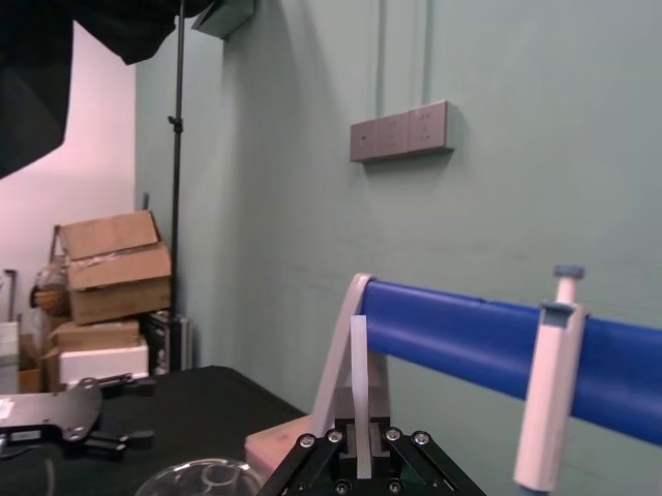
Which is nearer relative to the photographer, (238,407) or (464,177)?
(238,407)

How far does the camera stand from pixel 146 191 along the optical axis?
2388 millimetres

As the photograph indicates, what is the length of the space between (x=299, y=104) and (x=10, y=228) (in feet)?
6.500

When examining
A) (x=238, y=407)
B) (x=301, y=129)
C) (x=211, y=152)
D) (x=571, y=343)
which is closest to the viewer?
(x=571, y=343)

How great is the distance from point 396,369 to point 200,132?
1344 mm

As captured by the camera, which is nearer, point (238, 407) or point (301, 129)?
point (238, 407)

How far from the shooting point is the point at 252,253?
1393mm

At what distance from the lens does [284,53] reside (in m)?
1.224

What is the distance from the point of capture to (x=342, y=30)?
40.35 inches

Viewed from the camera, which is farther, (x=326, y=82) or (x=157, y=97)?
(x=157, y=97)

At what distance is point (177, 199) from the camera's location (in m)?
1.188

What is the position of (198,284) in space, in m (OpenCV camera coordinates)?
(-0.595, 0.131, 1.765)

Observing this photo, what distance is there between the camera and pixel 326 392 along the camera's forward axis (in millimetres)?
413

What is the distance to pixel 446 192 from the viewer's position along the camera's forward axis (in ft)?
2.621

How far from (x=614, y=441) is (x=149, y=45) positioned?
1423 millimetres

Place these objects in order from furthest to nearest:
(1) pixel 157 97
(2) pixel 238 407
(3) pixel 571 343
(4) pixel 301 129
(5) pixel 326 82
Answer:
1. (1) pixel 157 97
2. (4) pixel 301 129
3. (5) pixel 326 82
4. (2) pixel 238 407
5. (3) pixel 571 343

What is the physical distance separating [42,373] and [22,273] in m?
0.571

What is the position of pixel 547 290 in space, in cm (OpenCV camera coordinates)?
(34.2, 5.9, 65.3)

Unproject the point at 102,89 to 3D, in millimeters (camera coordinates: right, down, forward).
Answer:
(-1386, -988, 2408)

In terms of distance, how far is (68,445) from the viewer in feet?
1.249

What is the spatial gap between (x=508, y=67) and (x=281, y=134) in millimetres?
717

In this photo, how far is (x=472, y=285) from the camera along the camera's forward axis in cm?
75.8

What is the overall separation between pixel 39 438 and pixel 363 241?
71.7 centimetres
